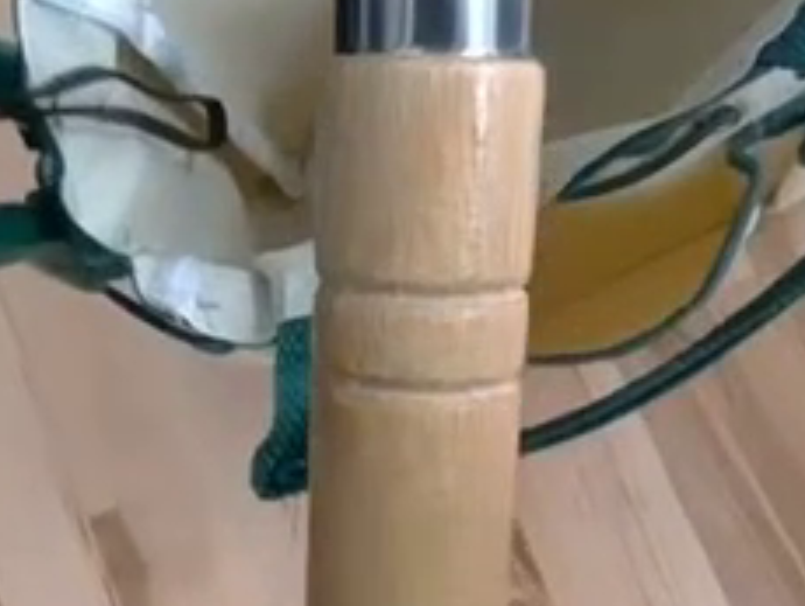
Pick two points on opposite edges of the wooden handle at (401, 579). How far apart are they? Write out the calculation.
Actual span ≈ 1.6 cm
Endpoints: (310, 574), (506, 585)
Span in the image = √((506 - 310)² + (585 - 574)²) = 196 px
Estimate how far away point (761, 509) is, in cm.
31.2
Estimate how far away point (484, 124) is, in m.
0.081
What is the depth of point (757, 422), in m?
0.313
